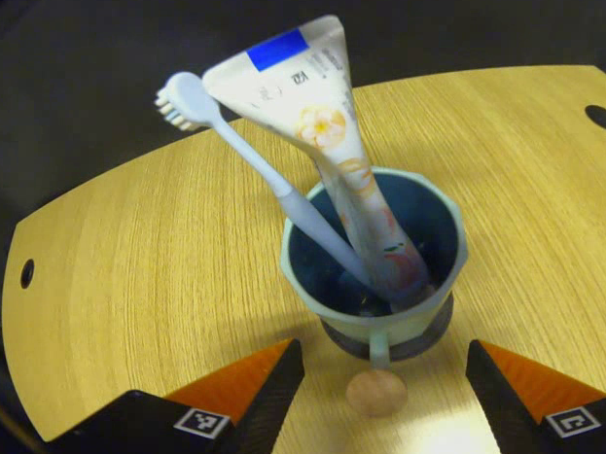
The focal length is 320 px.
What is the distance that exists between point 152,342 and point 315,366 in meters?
0.18

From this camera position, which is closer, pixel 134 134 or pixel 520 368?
pixel 520 368

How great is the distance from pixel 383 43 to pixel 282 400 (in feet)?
1.29

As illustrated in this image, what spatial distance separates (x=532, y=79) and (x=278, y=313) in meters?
0.48

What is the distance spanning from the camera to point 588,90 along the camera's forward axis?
0.28m

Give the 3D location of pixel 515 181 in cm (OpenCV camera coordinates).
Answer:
(20.2, -5.1, 24.6)

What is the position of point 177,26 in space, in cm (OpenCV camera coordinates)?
(-14.7, -22.6, 23.9)

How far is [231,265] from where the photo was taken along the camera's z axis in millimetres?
294

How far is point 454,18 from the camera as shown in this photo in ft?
0.86

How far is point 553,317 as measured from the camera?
179 millimetres

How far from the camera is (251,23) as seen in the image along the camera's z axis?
0.26 metres

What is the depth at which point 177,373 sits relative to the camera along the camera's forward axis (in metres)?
0.25

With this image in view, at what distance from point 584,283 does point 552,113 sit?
25.5cm

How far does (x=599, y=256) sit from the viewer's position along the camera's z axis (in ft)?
0.60

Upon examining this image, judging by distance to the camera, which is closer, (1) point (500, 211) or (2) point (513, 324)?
(2) point (513, 324)

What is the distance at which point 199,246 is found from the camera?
1.042 feet

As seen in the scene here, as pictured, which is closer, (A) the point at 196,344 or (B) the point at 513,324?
(B) the point at 513,324

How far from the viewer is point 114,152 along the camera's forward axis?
1.272 feet

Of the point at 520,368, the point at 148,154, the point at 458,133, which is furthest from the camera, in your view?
the point at 148,154

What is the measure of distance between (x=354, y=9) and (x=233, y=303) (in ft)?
1.18

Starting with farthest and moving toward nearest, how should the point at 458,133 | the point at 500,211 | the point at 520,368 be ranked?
the point at 458,133, the point at 500,211, the point at 520,368

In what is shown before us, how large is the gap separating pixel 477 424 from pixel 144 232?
1.328ft

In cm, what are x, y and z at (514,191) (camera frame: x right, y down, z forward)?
(19.7, -3.9, 24.2)
